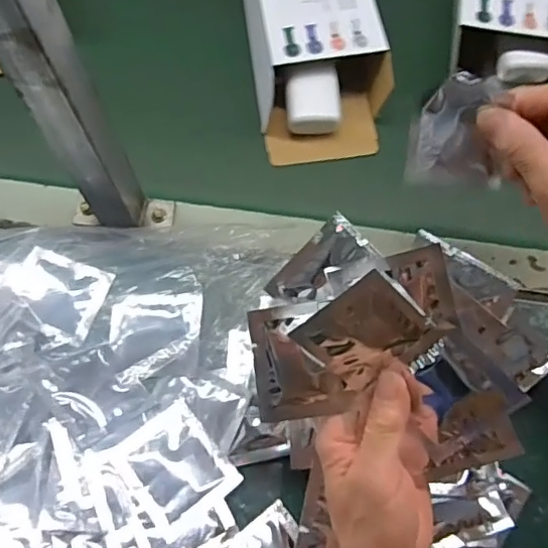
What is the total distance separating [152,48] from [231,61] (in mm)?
91

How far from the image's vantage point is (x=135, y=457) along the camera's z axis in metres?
0.377

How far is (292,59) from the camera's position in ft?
1.555

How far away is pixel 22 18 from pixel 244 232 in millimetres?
197

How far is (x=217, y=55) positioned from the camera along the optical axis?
0.667 metres

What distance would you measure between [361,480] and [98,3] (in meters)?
0.570

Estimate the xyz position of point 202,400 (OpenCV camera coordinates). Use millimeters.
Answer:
(-51, 91, 408)

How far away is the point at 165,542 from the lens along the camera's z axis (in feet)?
1.166

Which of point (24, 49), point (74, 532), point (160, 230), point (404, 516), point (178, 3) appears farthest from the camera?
point (178, 3)

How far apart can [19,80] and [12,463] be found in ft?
0.753

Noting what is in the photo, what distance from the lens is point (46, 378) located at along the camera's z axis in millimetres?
399

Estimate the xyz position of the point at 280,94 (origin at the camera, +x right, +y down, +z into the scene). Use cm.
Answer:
(0.6, -15.6, 49.2)

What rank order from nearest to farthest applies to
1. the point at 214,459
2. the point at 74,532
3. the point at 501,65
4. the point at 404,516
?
the point at 404,516 < the point at 74,532 < the point at 214,459 < the point at 501,65

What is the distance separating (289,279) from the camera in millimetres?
327

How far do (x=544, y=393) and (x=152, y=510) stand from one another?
29.0cm

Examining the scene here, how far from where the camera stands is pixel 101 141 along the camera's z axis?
0.366m

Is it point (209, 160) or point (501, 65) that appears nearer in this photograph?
point (501, 65)

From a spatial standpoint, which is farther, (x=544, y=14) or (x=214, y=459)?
(x=544, y=14)

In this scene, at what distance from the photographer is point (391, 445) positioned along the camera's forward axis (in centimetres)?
31.6

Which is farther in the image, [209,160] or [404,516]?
[209,160]

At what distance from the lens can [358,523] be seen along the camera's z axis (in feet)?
1.033

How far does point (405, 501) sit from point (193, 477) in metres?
0.147

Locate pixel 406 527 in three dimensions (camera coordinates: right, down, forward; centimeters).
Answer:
(7.2, 13.8, 31.0)
